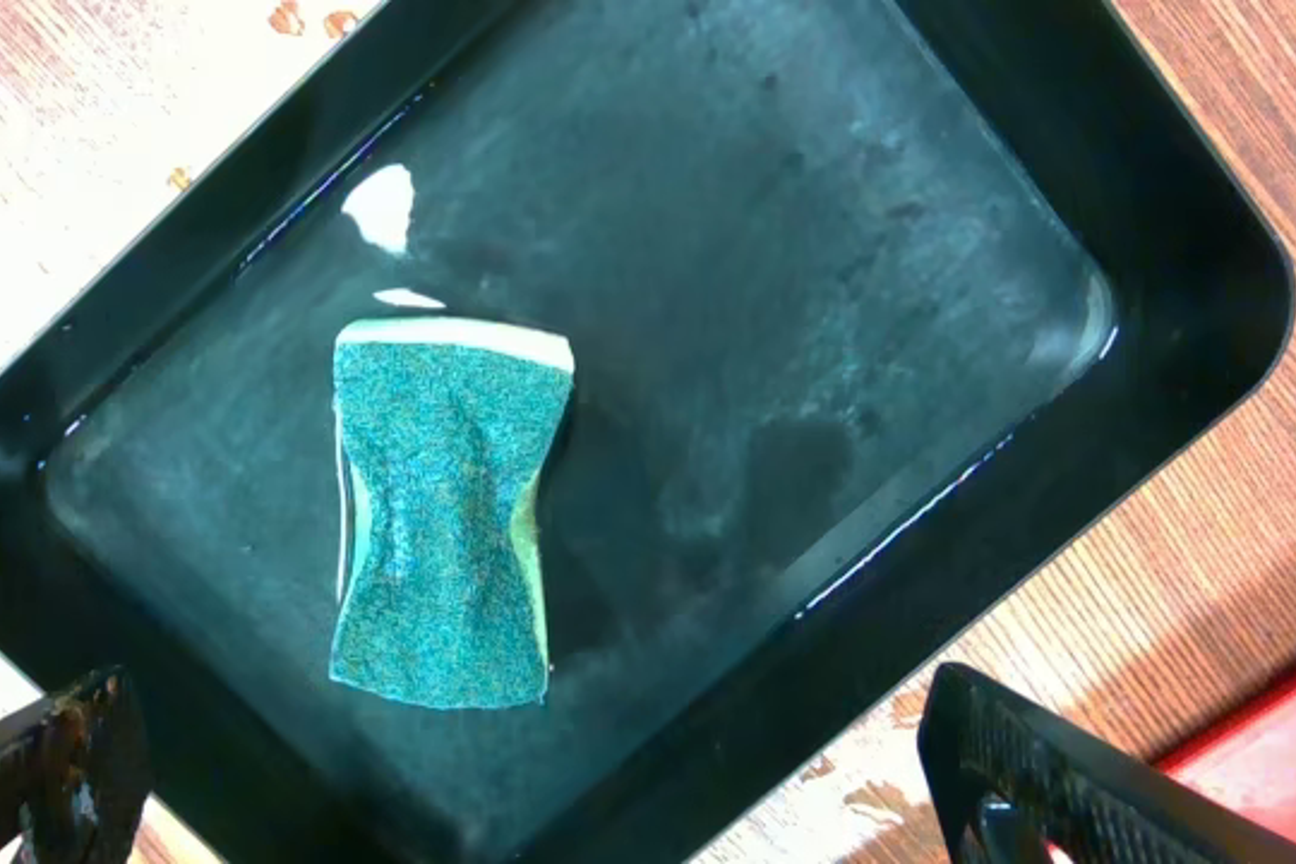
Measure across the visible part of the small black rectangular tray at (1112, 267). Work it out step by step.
True size ≈ 18.8 cm
Opposite edges: (325, 62), (866, 712)
Size in pixels = √((866 − 325)² + (712 − 62)²) = 846 px
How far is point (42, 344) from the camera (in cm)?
16.3
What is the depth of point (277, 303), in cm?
20.1
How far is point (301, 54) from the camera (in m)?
0.196
